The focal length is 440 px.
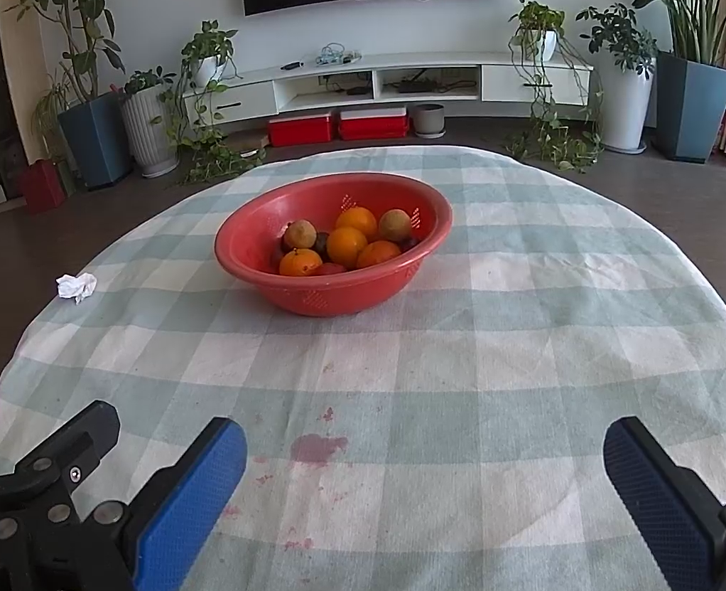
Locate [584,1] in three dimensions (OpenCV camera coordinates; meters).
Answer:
(1.069, -1.522, 1.640)

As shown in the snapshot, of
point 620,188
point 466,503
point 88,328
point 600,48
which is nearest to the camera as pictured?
point 466,503

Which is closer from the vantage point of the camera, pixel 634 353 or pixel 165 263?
pixel 634 353

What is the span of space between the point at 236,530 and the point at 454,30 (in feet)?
7.721

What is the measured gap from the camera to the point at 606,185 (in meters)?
1.541

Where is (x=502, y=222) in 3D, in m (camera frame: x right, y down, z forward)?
(0.144, -0.077, 0.431)

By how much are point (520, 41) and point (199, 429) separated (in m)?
2.004

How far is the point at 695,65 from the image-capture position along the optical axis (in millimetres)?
1361

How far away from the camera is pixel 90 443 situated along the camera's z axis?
0.404ft

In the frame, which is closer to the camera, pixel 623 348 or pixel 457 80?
pixel 623 348

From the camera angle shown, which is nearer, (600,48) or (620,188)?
(620,188)

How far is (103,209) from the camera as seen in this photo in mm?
2035

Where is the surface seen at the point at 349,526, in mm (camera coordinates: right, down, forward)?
(-10, 120, 205)

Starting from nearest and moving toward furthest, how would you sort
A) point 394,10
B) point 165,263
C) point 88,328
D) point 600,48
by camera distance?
point 88,328 < point 165,263 < point 600,48 < point 394,10

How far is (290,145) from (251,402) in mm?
2166

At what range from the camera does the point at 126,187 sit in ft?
7.303

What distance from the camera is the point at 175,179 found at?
2.154m

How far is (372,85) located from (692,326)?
7.042ft

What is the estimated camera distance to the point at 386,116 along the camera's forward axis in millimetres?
2080

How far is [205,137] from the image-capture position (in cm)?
206.3

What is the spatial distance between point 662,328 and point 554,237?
155mm

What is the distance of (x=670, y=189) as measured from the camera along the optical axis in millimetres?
1490

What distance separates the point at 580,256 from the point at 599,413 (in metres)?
0.183
